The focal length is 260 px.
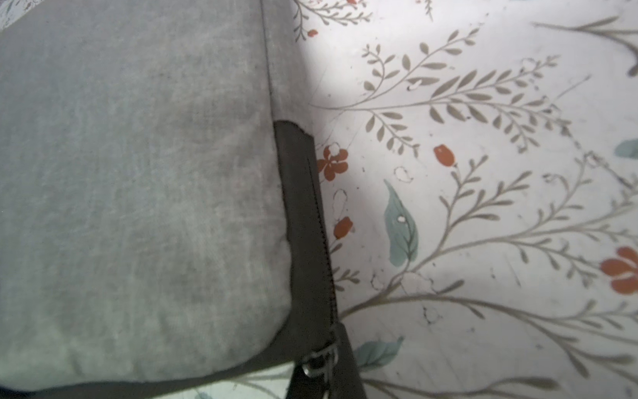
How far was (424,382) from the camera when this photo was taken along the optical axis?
8.7 cm

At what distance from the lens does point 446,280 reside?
91mm

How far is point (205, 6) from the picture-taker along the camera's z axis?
0.133 meters

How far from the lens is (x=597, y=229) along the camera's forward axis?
0.260 ft

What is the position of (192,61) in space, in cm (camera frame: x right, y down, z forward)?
(-5.3, -5.4, 10.9)

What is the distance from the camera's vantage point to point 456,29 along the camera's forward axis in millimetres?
115

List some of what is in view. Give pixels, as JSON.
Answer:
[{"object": "zip", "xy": [321, 221]}]

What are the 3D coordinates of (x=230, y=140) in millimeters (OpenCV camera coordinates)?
(-32, -20, 93)

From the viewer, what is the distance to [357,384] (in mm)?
68

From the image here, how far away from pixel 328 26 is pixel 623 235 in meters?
0.150

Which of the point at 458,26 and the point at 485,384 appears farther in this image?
the point at 458,26

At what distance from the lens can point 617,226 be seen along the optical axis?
7.8 centimetres

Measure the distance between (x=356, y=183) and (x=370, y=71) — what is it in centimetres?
5.4

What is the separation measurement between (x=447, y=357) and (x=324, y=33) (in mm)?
153

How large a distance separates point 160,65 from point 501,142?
14.1 cm

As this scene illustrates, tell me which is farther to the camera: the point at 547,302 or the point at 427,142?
the point at 427,142

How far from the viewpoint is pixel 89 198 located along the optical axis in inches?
3.57

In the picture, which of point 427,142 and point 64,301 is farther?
point 427,142
